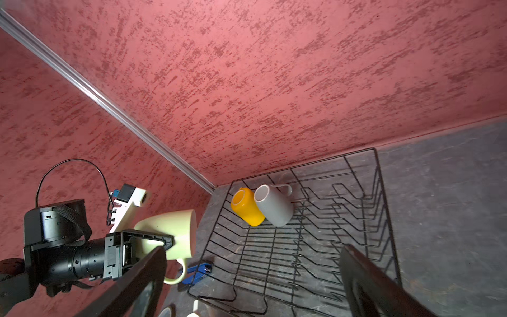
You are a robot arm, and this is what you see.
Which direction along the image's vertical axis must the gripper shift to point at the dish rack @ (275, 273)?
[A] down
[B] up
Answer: A
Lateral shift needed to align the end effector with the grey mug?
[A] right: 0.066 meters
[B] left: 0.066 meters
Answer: A
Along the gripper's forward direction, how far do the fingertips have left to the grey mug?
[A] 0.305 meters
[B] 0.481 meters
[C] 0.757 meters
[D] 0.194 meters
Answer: A
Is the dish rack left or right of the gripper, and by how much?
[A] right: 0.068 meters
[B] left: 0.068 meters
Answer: A
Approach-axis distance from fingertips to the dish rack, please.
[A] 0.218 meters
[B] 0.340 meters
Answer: A
